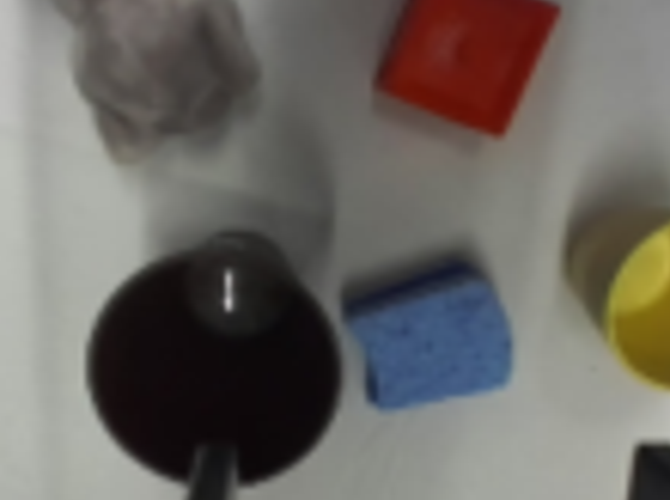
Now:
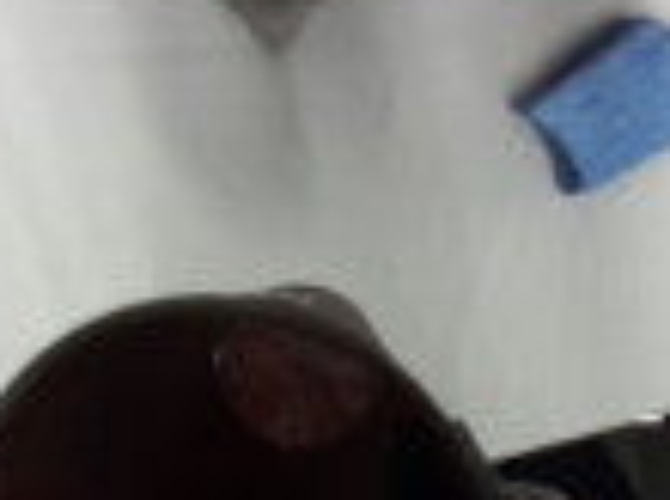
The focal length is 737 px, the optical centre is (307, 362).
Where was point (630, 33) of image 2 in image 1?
[457, 281]
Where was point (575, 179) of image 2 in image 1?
[374, 395]
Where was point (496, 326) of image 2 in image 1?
[276, 493]
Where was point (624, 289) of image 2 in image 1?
[404, 498]
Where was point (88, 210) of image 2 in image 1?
out of view
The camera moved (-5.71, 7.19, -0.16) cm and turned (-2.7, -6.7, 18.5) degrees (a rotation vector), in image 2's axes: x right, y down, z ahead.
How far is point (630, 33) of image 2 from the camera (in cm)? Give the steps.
In image 1: (457, 281)
Lens distortion: small
With the camera's turn undone = (457, 281) rotated by (2.7, 6.7, -18.5) degrees = (509, 184)
Disparity in y = 184 - 33 = 151 px
Pixels from centre = 184 - 362 = -178 px
Depth = (focal length * move down - pixels from centre * move ahead) / disparity = (737 * 7.19 - (-178) * (-0.16)) / 151 = (5299.03 - 28.48) / 151 = 5270.55 / 151 = 34.9 cm
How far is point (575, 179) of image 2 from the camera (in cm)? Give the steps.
In image 1: (374, 395)
Lens distortion: small
With the camera's turn undone = (374, 395) rotated by (2.7, 6.7, -18.5) degrees = (462, 324)
Disparity in y = 324 - 179 = 145 px
Pixels from centre = 324 - 362 = -38 px
Depth = (focal length * move down - pixels from centre * move ahead) / disparity = (737 * 7.19 - (-38) * (-0.16)) / 145 = (5299.03 - 6.08) / 145 = 5292.95 / 145 = 36.5 cm
